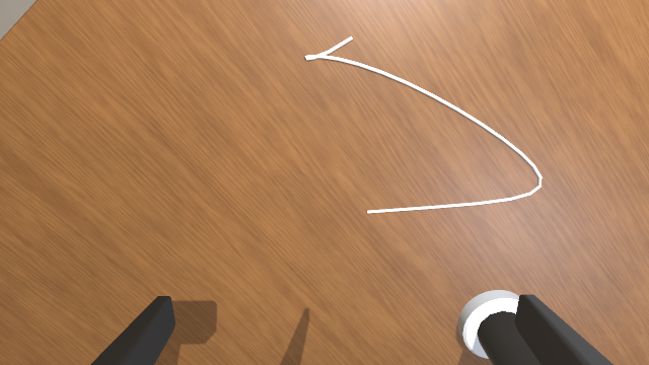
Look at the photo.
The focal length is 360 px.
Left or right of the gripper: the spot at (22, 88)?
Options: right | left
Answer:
left
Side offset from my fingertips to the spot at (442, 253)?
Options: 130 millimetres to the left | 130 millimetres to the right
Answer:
130 millimetres to the right
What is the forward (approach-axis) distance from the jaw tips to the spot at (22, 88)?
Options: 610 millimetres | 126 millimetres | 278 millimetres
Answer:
278 millimetres
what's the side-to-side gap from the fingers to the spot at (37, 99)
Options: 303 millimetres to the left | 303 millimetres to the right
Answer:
303 millimetres to the left
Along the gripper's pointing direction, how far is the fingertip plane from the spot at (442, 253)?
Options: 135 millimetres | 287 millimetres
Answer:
287 millimetres
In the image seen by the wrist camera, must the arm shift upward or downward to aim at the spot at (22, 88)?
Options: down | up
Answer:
up
